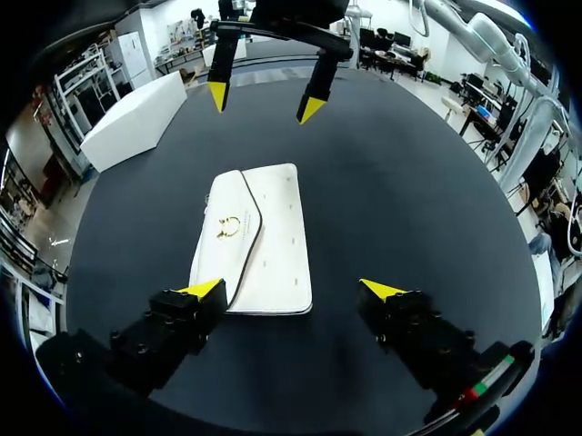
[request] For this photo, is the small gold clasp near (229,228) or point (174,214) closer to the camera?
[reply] The small gold clasp near (229,228)
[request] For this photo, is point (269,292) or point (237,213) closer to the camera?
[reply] Point (269,292)
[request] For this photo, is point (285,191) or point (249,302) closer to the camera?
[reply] Point (249,302)
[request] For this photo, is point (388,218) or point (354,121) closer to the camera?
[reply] Point (388,218)
